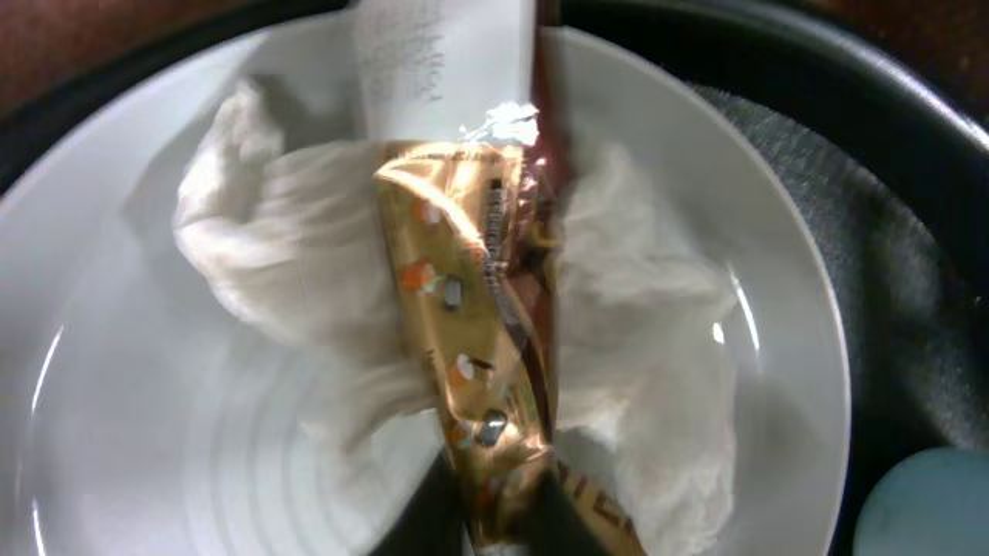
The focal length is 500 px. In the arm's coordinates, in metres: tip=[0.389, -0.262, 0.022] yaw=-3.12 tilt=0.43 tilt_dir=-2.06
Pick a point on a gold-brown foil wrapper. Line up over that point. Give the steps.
Gold-brown foil wrapper: at (465, 311)
Where the gripper would land: (490, 456)
Offset right in the picture: about -0.006 m
Offset up in the picture: about 0.028 m
Picture right, in the arm's axes = (cos(yaw), sin(yaw)) = (cos(-3.12), sin(-3.12)) = (-1.000, -0.022)
Picture up, in the arm's axes = (-sin(yaw), cos(yaw)) = (0.022, -1.000)
Move = offset right * picture right + offset up * picture up = -0.006 * (-1.000, -0.022) + 0.028 * (0.022, -1.000) = (0.007, -0.028) m
Goal = tip + move = (0.389, -0.262) + (0.007, -0.028) = (0.396, -0.290) m
Distance to move = sqrt(0.007^2 + (-0.028)^2) = 0.029 m
Already lined up (within 0.02 m)? 0.029 >= 0.02, so no
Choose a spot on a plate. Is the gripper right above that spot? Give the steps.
Plate: at (141, 450)
Where the gripper would land: (490, 456)
Offset right in the picture: about -0.069 m
Offset up in the picture: about -0.004 m
Picture right, in the arm's axes = (cos(yaw), sin(yaw)) = (cos(-3.12), sin(-3.12)) = (-1.000, -0.022)
Picture up, in the arm's axes = (-sin(yaw), cos(yaw)) = (0.022, -1.000)
Move = offset right * picture right + offset up * picture up = -0.069 * (-1.000, -0.022) + (-0.004) * (0.022, -1.000) = (0.069, 0.006) m
Goal = tip + move = (0.389, -0.262) + (0.069, 0.006) = (0.458, -0.256) m
Distance to move = sqrt(0.069^2 + 0.006^2) = 0.069 m
Lined up (within 0.02 m)? 0.069 >= 0.02, so no
